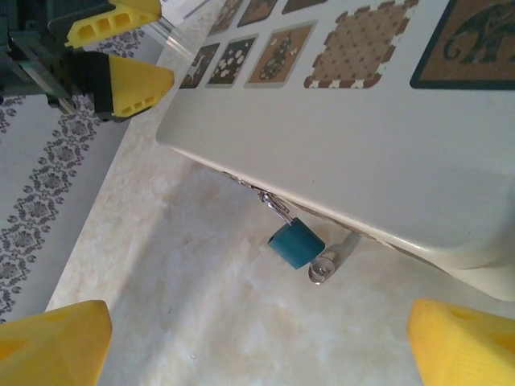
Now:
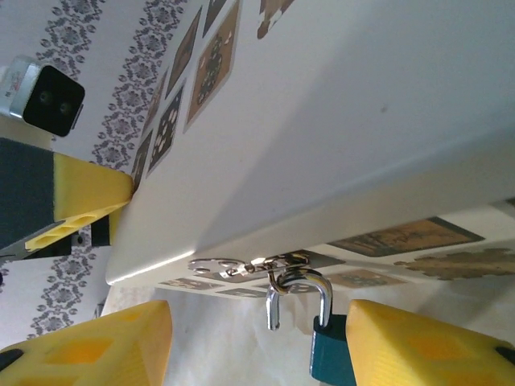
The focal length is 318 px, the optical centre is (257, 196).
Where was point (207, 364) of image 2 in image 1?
[199, 326]
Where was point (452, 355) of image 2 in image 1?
on the gripper
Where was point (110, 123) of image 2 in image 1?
[53, 149]
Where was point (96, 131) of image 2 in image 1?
[36, 156]
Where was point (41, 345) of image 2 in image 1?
on the gripper
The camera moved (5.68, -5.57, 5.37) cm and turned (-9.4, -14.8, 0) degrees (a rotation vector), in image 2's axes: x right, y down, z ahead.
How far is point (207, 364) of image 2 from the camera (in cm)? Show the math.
In image 1: (199, 326)
Lens distortion: small
Without the rotation = (199, 326) rotated by (9.4, 14.8, 0) degrees = (283, 267)
Parallax in y = 267 − 364 = -97 px
Pixels from centre = 267 − 196 = 71 px
Depth = (focal length × move down − pixels from centre × move ahead) / parallax = (318 × (-5.57) − 71 × 5.37) / (-97) = (-1771.26 − 381.27) / (-97) = -2152.53 / (-97) = 22.2 cm
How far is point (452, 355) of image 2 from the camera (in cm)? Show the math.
In image 1: it moves with the camera, so can't triangulate
Estimated depth ≈ 6.4 cm
